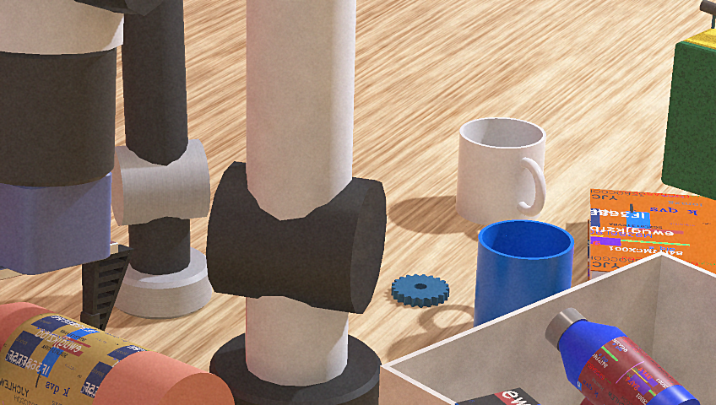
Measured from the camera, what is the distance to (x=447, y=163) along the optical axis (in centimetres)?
197.1

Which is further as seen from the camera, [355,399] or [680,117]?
[355,399]

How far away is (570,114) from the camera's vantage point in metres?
2.11

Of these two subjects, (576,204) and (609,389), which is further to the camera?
(576,204)

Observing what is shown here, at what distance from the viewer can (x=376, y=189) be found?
143.2cm

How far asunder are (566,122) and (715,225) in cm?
36.2

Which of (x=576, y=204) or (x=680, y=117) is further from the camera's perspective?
(x=576, y=204)

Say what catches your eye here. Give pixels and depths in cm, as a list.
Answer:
- gear (420, 290): 167.4 cm

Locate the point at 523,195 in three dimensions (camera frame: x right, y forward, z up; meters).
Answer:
(0.157, 1.818, 0.007)

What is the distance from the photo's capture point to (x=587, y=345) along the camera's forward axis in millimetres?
1316

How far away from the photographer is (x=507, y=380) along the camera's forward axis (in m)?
1.40

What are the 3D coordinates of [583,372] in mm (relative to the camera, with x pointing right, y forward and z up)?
(155, 1315, -117)

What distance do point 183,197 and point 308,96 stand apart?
0.27 meters

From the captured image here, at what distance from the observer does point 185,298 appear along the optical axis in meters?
1.62

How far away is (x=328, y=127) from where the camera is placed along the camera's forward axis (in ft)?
4.51

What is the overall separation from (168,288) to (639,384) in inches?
18.87

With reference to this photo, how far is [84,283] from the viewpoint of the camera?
3.308 feet

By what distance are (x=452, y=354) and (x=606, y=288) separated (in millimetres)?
165
